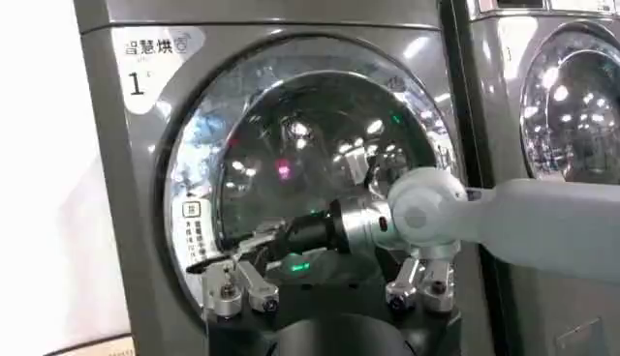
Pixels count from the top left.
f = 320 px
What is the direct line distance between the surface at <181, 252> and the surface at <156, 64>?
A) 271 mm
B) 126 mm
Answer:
A
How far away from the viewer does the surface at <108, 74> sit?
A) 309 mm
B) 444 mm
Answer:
B
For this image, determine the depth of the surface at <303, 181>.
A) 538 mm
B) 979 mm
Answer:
A
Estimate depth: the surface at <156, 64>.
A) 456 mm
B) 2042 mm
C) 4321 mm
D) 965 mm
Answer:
A
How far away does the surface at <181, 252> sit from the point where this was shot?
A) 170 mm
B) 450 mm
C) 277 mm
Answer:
B
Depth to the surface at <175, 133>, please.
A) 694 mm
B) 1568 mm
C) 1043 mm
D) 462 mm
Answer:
D
